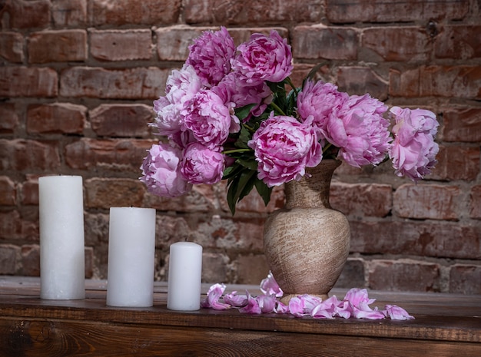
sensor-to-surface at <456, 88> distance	2.75 metres.
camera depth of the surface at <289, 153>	1.82 metres.
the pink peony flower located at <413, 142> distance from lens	1.90 metres.
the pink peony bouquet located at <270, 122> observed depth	1.86 metres.
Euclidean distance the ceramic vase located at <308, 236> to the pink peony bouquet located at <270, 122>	0.21 metres.
